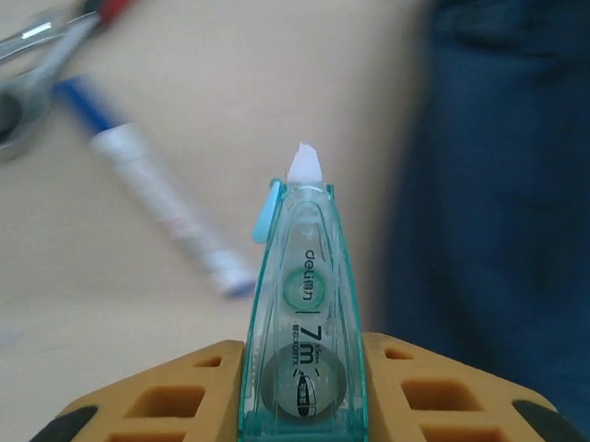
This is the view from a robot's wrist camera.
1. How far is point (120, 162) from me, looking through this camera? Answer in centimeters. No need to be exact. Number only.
20
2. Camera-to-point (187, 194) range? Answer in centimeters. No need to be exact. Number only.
21
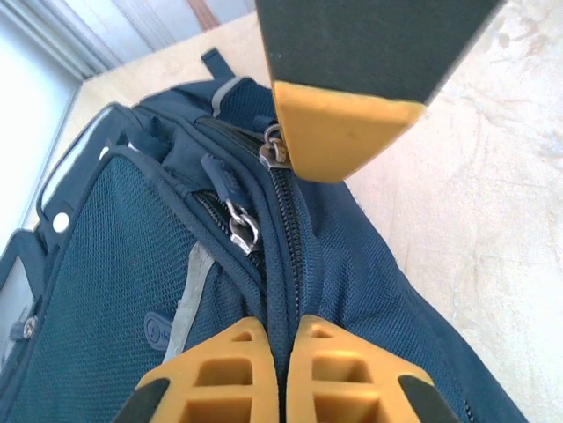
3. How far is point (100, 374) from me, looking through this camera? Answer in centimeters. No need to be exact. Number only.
17
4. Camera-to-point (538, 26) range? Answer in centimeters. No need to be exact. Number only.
29
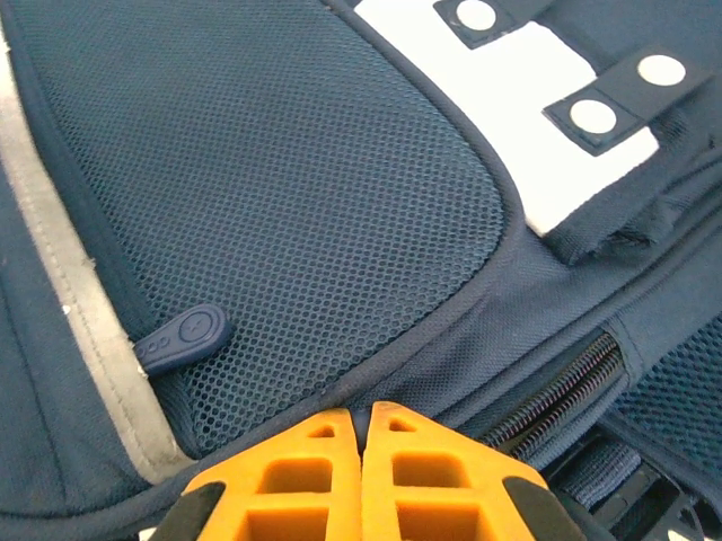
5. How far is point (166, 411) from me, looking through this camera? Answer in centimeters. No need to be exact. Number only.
9
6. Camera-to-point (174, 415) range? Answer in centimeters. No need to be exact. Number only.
9
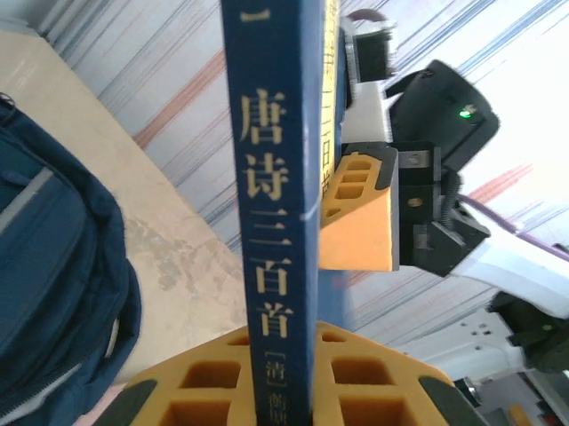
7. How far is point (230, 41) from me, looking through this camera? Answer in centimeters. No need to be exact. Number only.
4
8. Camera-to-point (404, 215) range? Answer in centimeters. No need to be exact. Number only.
19
